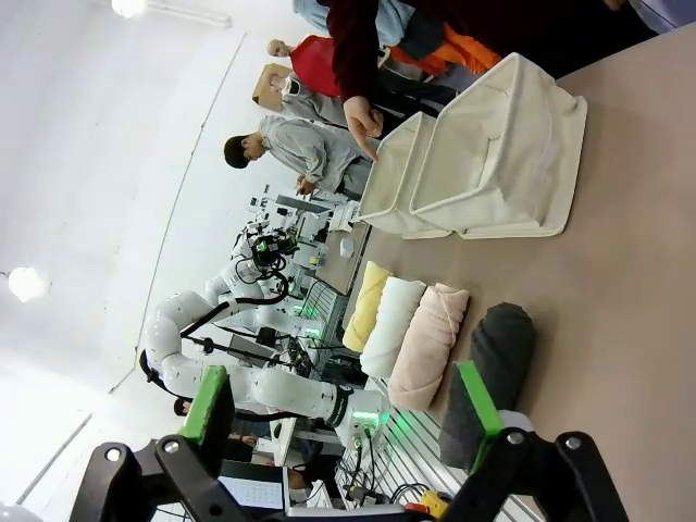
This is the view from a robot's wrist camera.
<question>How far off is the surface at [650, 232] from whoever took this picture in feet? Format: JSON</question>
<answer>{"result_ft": 1.1}</answer>
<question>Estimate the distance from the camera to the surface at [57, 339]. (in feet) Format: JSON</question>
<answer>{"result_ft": 14.7}</answer>
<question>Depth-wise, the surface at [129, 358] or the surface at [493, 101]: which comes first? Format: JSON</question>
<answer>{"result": "surface at [493, 101]"}</answer>
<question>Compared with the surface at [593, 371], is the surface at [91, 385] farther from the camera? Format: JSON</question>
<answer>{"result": true}</answer>
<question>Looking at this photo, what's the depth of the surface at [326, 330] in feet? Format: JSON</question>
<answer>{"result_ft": 7.1}</answer>
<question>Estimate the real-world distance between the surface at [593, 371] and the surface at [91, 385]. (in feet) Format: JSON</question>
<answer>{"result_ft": 18.2}</answer>
